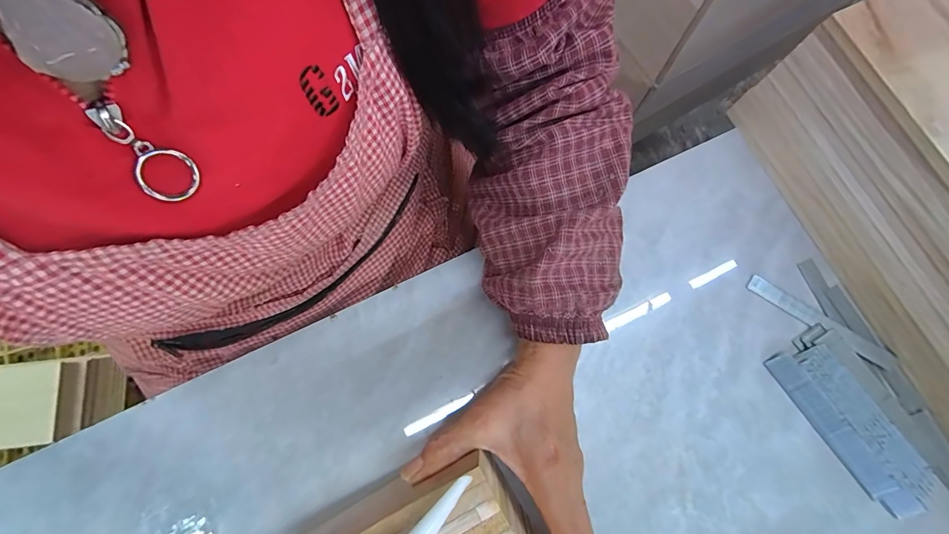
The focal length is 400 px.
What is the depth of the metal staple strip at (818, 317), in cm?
31.8
